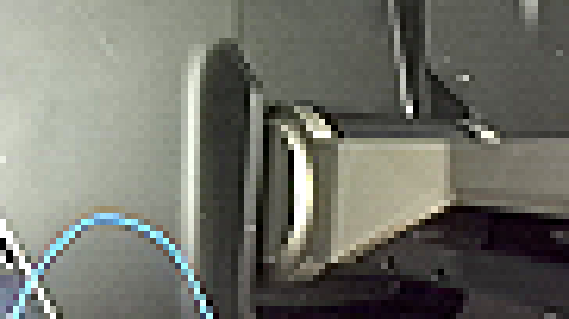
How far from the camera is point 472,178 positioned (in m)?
0.275

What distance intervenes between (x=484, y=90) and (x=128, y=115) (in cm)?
34.8

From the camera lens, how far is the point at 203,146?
0.414m

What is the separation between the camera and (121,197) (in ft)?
1.258

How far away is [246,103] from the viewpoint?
1.306ft

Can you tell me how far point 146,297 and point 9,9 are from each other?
223mm

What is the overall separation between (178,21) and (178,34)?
10mm

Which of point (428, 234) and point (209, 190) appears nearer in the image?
point (428, 234)

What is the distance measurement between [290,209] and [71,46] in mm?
191

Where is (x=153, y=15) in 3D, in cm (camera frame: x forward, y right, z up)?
(41.1, -9.9, 10.9)

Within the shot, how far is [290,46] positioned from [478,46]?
0.188 m

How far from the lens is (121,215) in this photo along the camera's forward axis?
0.382m

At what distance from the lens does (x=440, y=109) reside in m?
0.543

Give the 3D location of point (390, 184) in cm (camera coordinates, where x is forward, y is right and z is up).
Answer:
(31.0, 5.4, -1.3)

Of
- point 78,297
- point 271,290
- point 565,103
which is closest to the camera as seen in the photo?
point 78,297

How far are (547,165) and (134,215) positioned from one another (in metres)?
0.255

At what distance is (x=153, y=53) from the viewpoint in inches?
16.05

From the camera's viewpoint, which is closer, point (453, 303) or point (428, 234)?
point (428, 234)

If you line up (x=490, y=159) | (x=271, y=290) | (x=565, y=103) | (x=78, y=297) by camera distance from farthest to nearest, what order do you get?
1. (x=565, y=103)
2. (x=271, y=290)
3. (x=78, y=297)
4. (x=490, y=159)

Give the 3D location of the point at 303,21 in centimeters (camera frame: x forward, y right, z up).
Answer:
(51.6, 1.6, 12.5)

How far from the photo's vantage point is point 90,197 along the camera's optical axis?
372 mm

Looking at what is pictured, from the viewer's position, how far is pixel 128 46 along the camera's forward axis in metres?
0.399
